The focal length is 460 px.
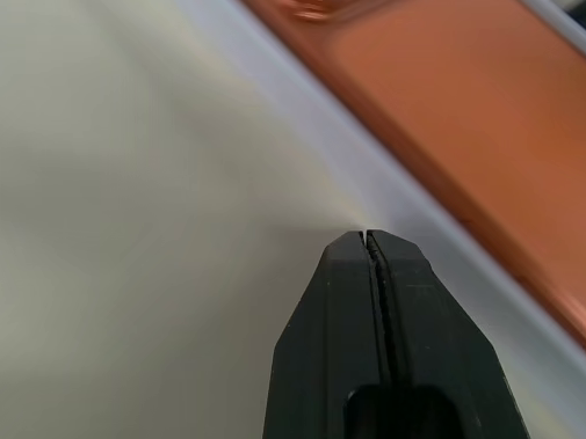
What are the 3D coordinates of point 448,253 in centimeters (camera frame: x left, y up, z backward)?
(-3.4, -0.7, -9.9)

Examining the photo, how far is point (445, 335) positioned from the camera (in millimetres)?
62

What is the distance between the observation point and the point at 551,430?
9.6 cm

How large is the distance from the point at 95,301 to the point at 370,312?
0.054 m

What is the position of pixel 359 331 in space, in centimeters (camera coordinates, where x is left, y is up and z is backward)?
(-0.9, -1.5, -6.2)

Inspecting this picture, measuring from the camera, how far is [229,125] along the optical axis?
0.114 meters

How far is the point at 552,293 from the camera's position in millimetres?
87

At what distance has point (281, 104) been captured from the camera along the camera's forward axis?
11.6 cm

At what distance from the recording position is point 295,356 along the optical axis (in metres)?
0.061

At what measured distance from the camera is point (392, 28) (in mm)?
107

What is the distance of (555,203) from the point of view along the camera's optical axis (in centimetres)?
9.6

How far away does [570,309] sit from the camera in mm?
86

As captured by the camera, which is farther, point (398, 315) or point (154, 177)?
point (154, 177)

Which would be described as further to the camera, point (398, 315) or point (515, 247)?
point (515, 247)

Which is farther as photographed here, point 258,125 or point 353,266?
point 258,125

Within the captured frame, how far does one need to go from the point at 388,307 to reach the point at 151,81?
0.083m

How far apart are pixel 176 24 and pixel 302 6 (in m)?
0.038

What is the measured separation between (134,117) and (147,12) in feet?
0.113

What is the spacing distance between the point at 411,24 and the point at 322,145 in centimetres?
3.7

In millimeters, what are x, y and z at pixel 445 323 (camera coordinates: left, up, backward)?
(-21, -15, -63)
